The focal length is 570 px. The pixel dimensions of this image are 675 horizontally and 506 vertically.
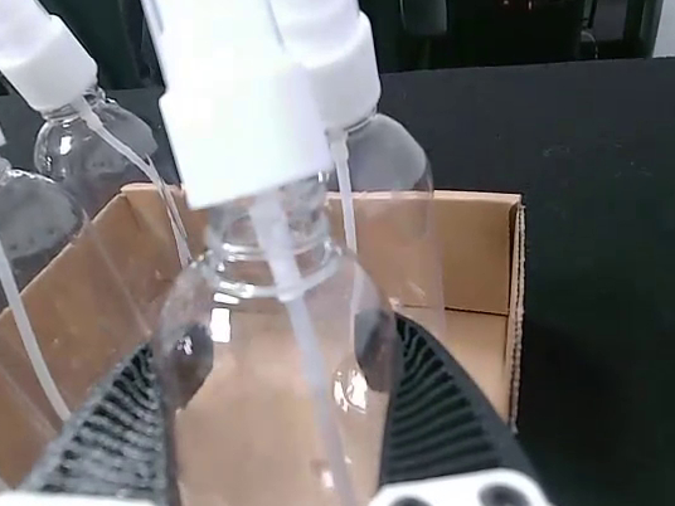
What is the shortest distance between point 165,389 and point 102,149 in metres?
0.109

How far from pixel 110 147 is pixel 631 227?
0.669 ft

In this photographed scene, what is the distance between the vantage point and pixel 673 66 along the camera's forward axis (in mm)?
329

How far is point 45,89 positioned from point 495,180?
198 millimetres

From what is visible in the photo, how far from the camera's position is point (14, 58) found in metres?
0.151

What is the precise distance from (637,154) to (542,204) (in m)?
0.058

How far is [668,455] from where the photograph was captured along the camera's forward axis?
17.0cm

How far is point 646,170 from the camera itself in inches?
10.45

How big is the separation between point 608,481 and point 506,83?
24.4 cm

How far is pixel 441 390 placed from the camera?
3.99 inches

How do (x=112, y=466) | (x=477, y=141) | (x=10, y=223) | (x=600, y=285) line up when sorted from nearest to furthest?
(x=112, y=466), (x=10, y=223), (x=600, y=285), (x=477, y=141)

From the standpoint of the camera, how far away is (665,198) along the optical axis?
250 millimetres

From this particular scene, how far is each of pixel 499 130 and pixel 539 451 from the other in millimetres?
184

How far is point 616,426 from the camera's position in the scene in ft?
0.589

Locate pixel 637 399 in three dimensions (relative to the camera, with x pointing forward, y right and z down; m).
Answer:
(0.184, 0.093, 0.045)

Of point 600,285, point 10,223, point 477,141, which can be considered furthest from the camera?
point 477,141

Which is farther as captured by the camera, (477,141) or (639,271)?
(477,141)

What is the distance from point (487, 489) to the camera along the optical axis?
0.266 feet

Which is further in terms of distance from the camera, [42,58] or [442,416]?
[42,58]

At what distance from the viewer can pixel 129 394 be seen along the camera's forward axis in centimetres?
9.9

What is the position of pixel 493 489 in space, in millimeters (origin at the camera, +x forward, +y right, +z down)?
(81, 21, 32)

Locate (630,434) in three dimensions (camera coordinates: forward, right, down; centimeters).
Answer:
(17.7, 8.6, 5.4)

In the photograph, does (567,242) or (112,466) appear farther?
(567,242)
